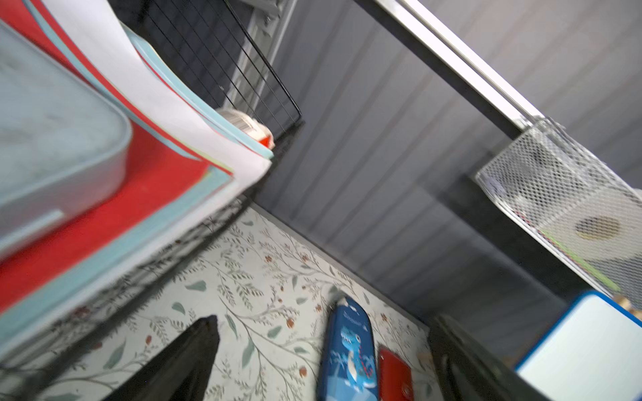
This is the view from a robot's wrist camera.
The camera sees pixel x=218, y=358 at a depth of 33 cm.
The vector from pixel x=401, y=214 to pixel x=218, y=358 has a length of 41 cm.
The range from the camera to pixel x=441, y=21 is 33 cm.
The real-world distance between pixel x=400, y=372 and pixel x=339, y=343 is approximately 16 cm.
The Euclidean distance from pixel x=441, y=21 to pixel x=264, y=378 measures 57 cm.
Along the camera's viewing axis, pixel x=401, y=214 is 50 cm out.
The photo places pixel x=259, y=244 at a depth of 49 cm.
In camera coordinates, pixel x=339, y=343 has a depth of 40 cm.
